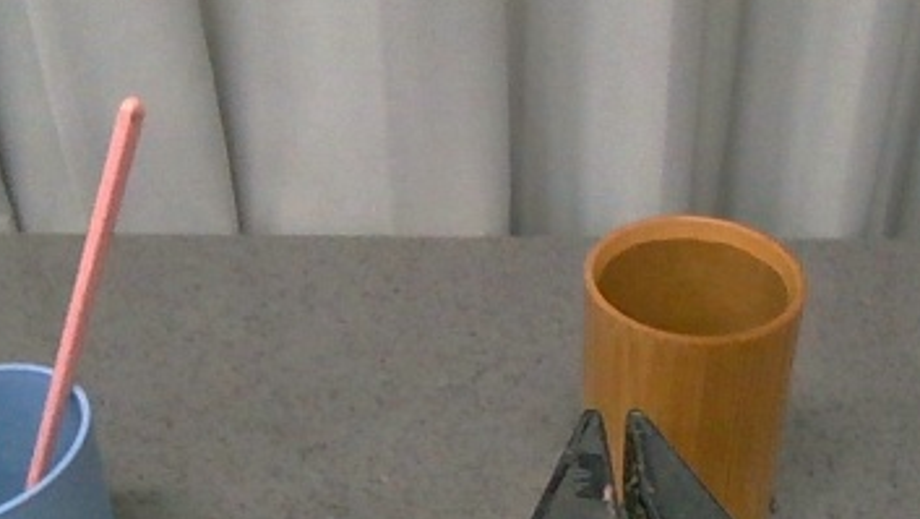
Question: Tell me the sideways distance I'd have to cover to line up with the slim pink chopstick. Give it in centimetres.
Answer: left by 11

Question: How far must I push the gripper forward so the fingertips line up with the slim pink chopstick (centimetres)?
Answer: 19

